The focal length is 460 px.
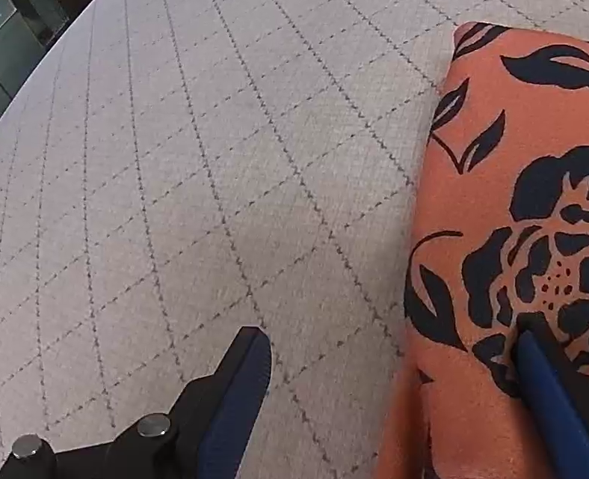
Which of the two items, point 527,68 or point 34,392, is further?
point 34,392

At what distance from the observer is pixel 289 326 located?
15.7 centimetres

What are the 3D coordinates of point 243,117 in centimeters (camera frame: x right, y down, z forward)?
(-2.6, -5.9, 22.1)

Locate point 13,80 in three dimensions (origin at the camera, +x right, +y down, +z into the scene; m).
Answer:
(-0.480, -0.245, 0.630)

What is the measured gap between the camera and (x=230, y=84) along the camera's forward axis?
241 mm

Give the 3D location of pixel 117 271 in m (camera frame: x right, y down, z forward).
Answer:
(-0.081, 0.015, 0.199)

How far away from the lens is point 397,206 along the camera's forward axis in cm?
16.6

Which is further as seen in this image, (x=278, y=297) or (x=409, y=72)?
(x=409, y=72)

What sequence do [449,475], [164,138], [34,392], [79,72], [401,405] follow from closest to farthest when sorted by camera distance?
1. [449,475]
2. [401,405]
3. [34,392]
4. [164,138]
5. [79,72]

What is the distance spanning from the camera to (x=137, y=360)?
171mm

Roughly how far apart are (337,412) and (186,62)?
0.226m

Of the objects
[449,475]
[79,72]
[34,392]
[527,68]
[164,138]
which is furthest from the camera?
[79,72]

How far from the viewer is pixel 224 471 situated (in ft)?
0.277

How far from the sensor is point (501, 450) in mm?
92

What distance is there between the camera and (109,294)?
194mm

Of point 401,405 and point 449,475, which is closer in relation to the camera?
point 449,475

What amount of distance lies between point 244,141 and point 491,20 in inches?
5.53

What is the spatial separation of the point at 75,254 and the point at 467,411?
19.3 centimetres

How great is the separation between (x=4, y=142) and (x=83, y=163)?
0.142 metres

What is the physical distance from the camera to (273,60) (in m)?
0.240

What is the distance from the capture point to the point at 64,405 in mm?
172

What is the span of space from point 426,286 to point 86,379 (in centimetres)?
14.3
